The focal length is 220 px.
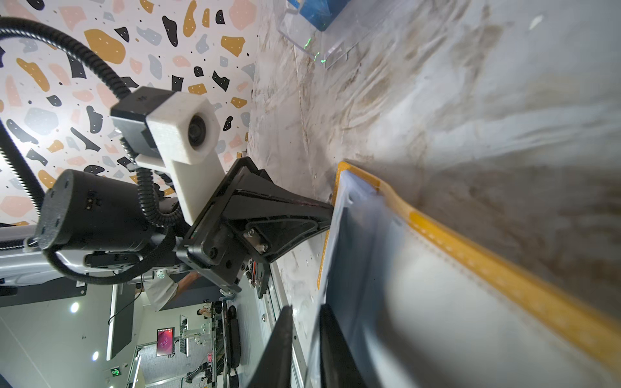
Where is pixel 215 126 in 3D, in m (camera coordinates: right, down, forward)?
(-0.057, -0.039, 0.138)

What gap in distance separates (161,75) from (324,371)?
63.6cm

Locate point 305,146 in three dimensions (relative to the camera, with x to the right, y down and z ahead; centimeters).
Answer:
(0.0, -4.4, 22.6)

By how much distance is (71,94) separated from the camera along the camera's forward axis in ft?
1.565

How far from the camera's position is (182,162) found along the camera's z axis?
127 millimetres

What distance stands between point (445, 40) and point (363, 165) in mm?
68

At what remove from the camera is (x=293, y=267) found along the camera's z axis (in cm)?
25.0

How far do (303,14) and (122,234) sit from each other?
0.716ft

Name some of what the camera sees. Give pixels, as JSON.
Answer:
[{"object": "lit monitor", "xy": [165, 342]}]

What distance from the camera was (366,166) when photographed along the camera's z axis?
0.451ft

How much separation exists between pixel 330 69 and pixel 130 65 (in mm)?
537

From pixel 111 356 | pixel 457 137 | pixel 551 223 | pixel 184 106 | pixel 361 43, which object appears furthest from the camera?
pixel 111 356

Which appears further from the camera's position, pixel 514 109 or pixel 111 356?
pixel 111 356

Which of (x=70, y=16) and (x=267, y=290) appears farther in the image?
(x=70, y=16)

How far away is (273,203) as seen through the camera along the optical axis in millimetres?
163

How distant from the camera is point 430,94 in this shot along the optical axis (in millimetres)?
99

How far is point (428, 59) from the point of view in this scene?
0.330ft

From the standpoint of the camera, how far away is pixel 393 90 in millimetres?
119
